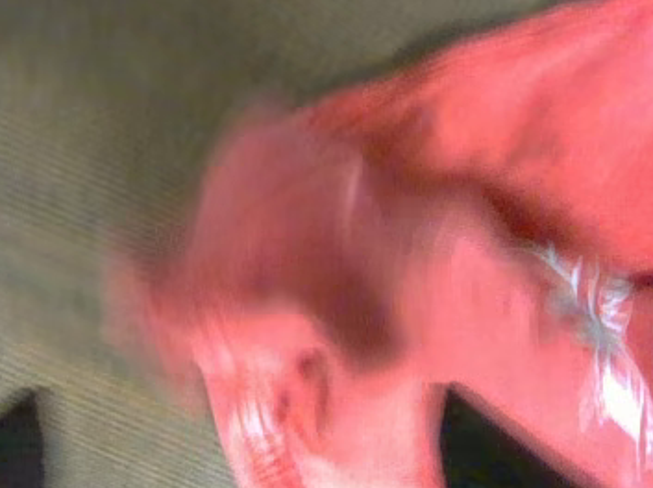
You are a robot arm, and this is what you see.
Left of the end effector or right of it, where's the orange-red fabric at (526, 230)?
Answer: right
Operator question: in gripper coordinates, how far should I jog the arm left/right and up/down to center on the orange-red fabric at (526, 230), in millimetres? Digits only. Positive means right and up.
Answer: [93, -22]
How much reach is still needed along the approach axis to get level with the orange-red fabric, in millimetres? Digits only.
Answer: 103
